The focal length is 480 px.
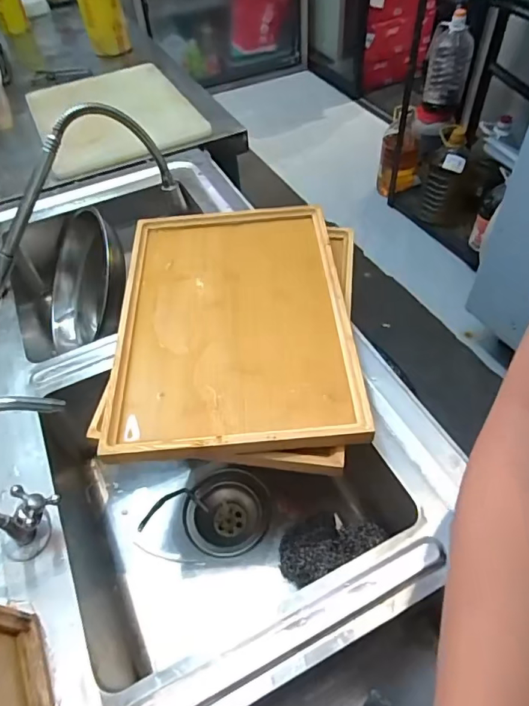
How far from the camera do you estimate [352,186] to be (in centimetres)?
242.0

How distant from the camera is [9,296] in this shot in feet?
2.18

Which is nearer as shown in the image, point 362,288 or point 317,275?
point 317,275

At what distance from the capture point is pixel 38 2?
56.01 inches

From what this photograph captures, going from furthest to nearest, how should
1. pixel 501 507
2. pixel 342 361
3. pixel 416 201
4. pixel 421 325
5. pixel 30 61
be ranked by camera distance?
pixel 416 201, pixel 421 325, pixel 30 61, pixel 342 361, pixel 501 507

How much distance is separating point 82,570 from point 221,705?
0.868 feet

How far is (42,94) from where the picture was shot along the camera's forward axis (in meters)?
1.02

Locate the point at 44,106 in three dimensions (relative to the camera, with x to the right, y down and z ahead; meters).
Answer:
(-0.455, -0.510, 0.985)

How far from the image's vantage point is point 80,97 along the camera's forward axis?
1014 mm

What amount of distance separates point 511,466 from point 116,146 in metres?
0.81

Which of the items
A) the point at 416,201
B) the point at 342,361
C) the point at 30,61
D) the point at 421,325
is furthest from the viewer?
the point at 416,201

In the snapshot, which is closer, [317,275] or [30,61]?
[317,275]

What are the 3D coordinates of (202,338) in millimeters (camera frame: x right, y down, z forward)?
(-71, -16, 546)

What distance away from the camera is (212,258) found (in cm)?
62.6

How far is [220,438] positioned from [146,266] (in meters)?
0.28

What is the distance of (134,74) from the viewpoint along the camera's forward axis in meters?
1.07

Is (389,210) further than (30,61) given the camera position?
Yes

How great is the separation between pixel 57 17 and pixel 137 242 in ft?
4.08

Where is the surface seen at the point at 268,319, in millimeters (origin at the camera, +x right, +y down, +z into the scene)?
(5, -41, 572)

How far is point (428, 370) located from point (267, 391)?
45.24 inches

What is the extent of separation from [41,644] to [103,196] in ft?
2.20

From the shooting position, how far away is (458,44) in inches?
79.76

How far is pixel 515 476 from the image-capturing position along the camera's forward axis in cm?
25.8
